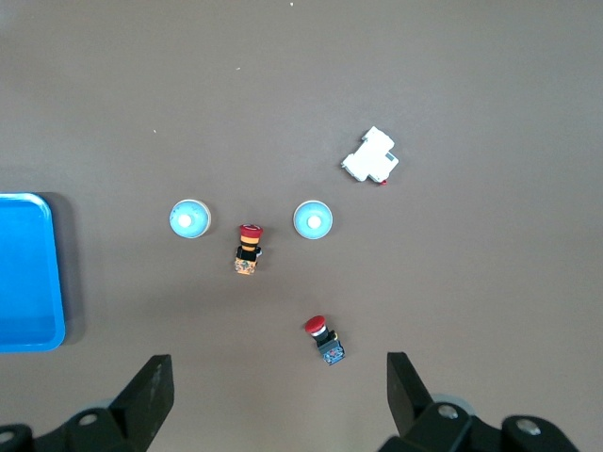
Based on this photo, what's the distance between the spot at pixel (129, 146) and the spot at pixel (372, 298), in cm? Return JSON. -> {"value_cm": 47.5}
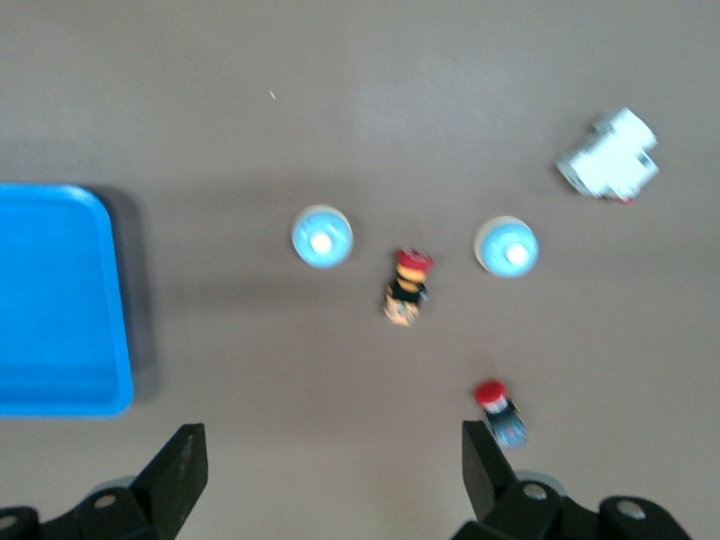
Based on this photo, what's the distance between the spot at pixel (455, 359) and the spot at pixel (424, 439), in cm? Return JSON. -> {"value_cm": 11.6}
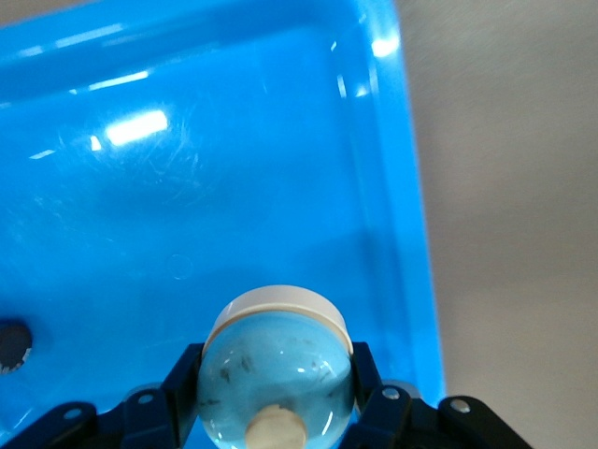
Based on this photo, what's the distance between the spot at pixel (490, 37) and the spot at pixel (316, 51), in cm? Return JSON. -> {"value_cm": 8.4}
